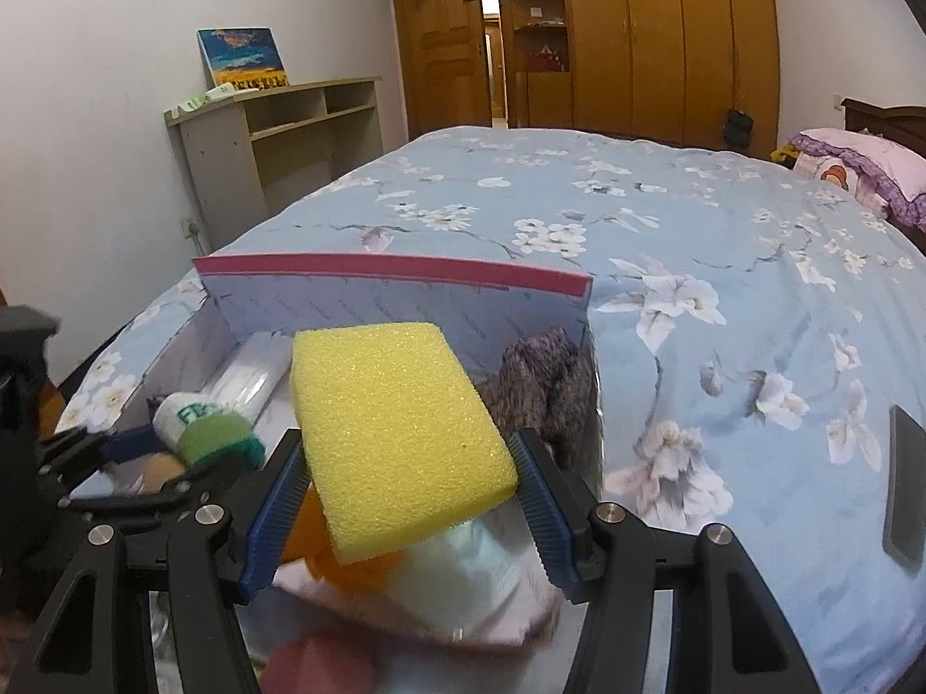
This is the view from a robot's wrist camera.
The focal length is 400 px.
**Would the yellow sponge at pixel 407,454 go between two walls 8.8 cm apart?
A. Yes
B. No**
A

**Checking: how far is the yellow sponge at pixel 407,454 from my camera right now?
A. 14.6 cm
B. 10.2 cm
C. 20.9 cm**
B

